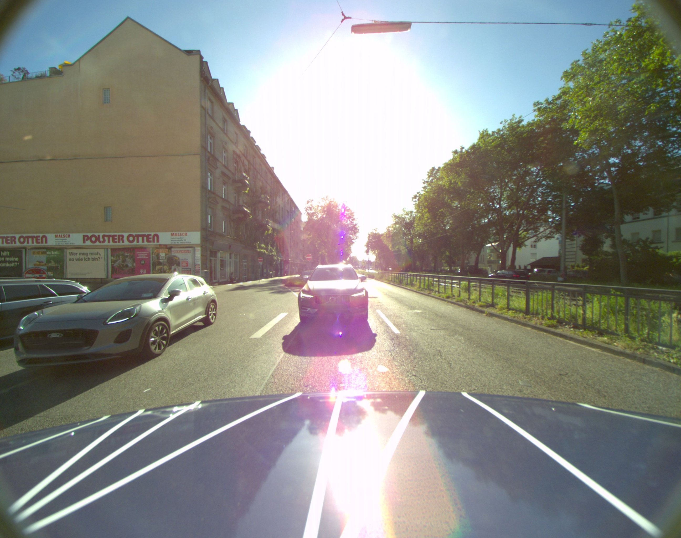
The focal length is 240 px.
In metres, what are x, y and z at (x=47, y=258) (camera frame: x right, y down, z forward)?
(-25.91, -1.12, 21.05)

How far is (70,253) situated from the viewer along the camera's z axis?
20.7 metres

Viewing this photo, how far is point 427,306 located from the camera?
9685mm

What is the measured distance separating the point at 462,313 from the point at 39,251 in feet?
110

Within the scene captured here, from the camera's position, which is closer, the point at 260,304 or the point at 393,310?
the point at 393,310

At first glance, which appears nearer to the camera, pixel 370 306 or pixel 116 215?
pixel 370 306

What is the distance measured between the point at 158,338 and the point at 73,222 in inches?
1040

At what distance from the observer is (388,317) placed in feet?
24.9

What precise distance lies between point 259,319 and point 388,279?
18.8 meters

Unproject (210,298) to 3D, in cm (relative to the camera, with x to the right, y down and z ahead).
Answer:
(-389, 78, 706)

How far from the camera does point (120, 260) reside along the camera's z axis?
20.3 m

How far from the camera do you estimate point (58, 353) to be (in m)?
3.47

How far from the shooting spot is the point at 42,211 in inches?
832

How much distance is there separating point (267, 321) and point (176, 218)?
17.8 m

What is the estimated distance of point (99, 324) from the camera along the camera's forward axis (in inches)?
147

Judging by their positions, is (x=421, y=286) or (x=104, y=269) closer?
(x=421, y=286)

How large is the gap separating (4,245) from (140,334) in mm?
32487

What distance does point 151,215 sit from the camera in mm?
20099

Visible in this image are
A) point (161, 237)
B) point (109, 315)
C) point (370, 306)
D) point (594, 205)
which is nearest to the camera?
point (109, 315)

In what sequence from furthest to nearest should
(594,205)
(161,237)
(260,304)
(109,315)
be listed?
1. (594,205)
2. (161,237)
3. (260,304)
4. (109,315)

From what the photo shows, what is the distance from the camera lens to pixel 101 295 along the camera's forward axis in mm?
4960

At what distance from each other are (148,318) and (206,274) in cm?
1728

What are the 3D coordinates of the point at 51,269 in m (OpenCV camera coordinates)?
(-25.60, -0.20, 21.06)
